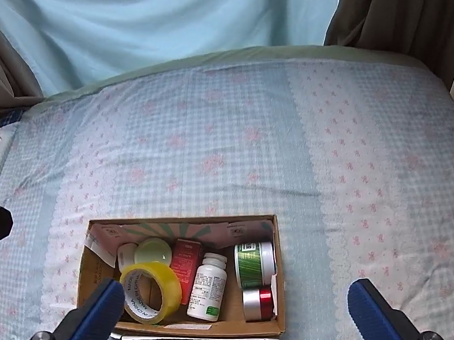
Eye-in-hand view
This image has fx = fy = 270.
I'd like the distance from the camera to the yellow tape roll at (150, 291). Report lengths in cm. Roughly is fine. Format: JSON
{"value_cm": 44}
What's the distance from my viewpoint to the bed at (384, 179) in cm? Roughly is fine. Format: JSON
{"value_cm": 46}
gripper aperture needed for the white bottle at (207, 285) in cm? Roughly is fine. Format: JSON
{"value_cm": 5}
ok so the red carton at (184, 261) and the cardboard box at (199, 328), which one is further away from the camera in this shot
Format: JSON
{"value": "red carton"}
Depth estimate for the green jar at (254, 264), please. Report lengths in cm. Roughly is fine. Format: JSON
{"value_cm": 37}
